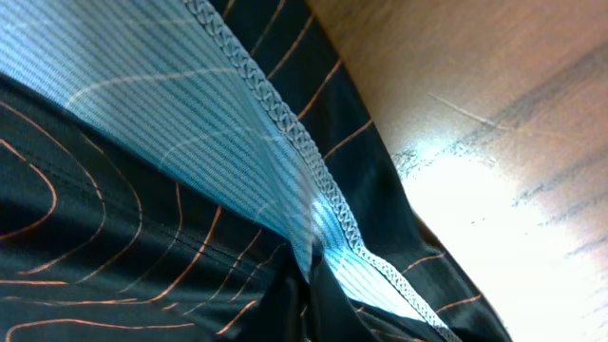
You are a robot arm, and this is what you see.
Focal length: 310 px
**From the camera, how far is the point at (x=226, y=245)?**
about 9.1 centimetres

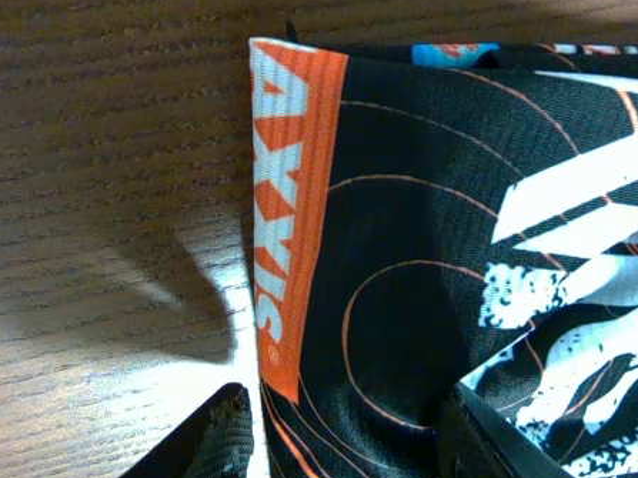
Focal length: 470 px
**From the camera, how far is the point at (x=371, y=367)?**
about 8.4 centimetres

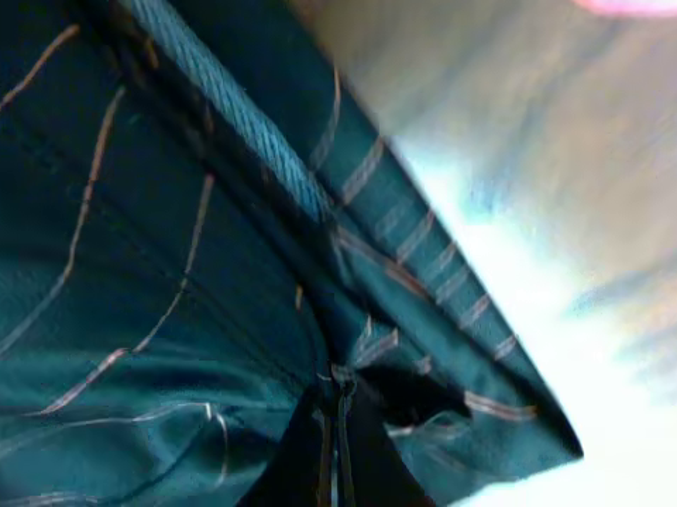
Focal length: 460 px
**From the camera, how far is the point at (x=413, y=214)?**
about 9.0 centimetres

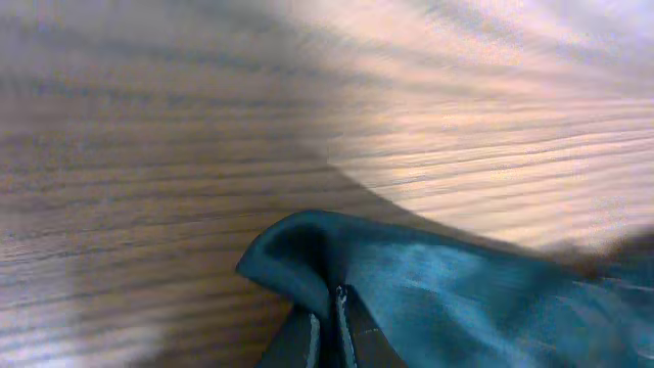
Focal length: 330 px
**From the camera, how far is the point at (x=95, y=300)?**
about 9.4 centimetres

